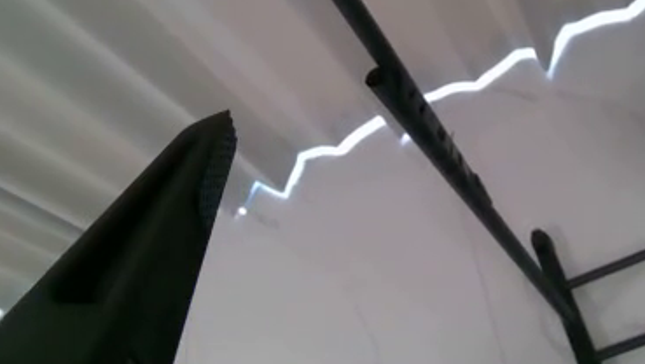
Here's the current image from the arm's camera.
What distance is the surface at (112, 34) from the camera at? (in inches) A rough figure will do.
around 49 in
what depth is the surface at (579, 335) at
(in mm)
around 974 mm
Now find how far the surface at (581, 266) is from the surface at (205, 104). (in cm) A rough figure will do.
around 92 cm
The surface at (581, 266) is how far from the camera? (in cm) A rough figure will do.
around 106 cm
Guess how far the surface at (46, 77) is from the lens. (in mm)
around 1290 mm
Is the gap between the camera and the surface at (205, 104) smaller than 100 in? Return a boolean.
true
